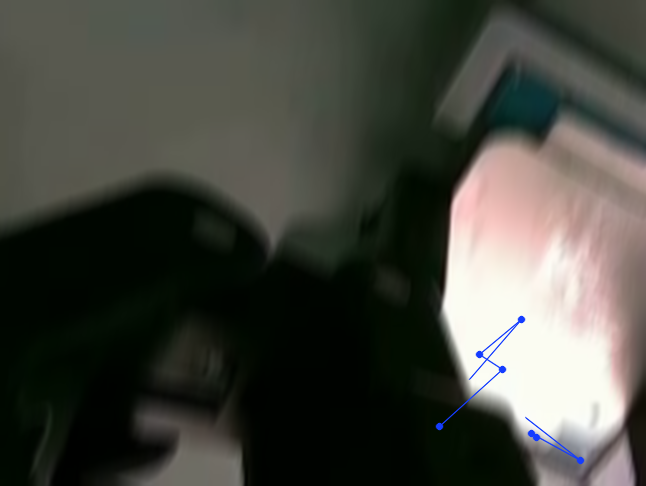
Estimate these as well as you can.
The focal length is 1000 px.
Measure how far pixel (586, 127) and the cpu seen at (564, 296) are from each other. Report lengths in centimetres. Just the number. 2.6
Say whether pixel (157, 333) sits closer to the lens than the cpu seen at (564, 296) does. yes
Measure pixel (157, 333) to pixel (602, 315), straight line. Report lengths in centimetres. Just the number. 7.2
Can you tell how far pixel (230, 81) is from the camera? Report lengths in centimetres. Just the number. 15.5
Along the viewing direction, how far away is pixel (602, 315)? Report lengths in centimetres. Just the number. 14.7
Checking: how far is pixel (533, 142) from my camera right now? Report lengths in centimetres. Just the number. 13.7
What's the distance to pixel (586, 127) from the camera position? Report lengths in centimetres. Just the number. 13.6
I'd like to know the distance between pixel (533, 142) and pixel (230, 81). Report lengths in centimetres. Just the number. 4.7
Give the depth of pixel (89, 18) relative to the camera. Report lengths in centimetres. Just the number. 15.4
